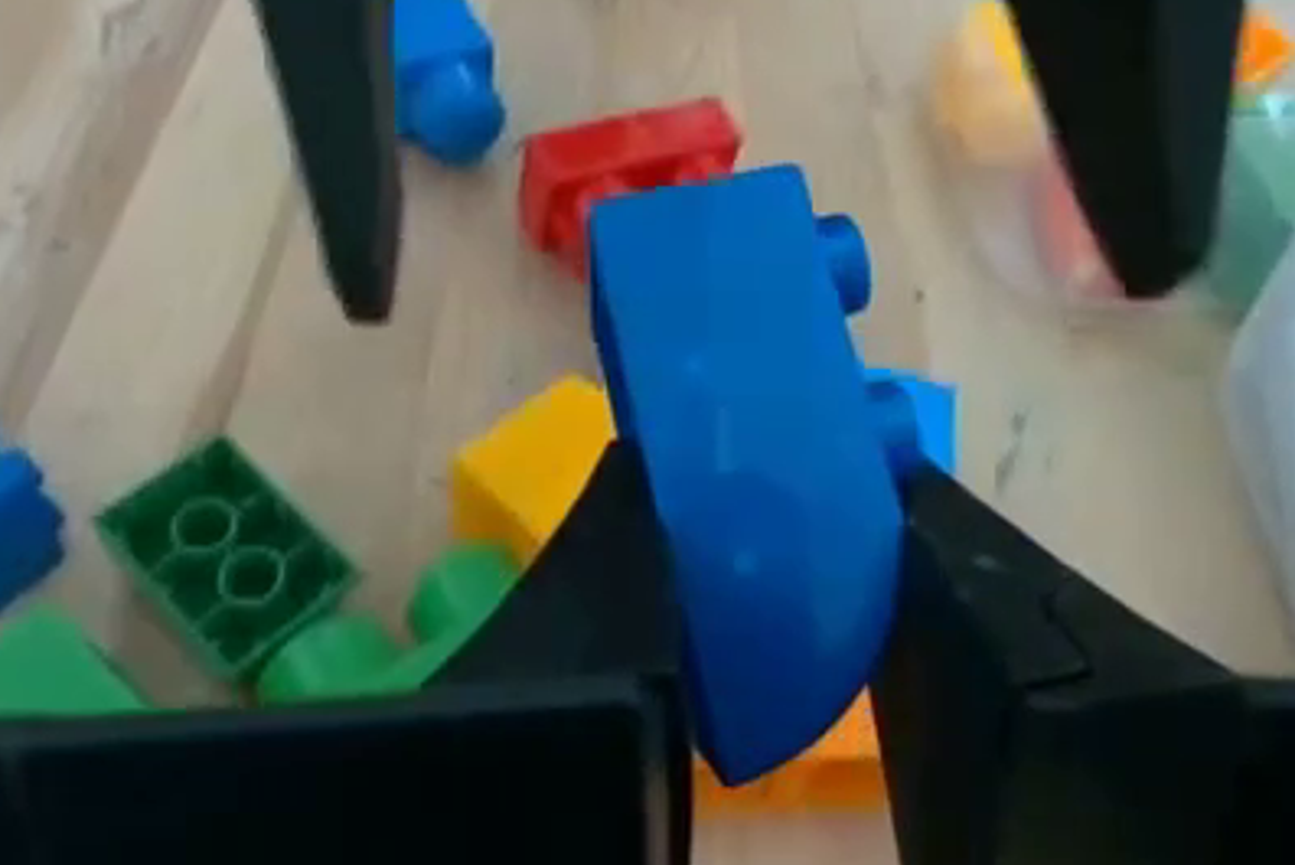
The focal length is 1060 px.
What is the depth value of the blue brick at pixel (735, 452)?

8.7 centimeters, roughly.

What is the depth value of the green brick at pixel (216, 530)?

22.3 centimeters, roughly.

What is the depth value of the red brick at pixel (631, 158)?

30.0 centimeters, roughly.

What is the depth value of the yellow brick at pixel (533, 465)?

22.6 centimeters, roughly.

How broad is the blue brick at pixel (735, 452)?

Something like 2.0 centimeters.

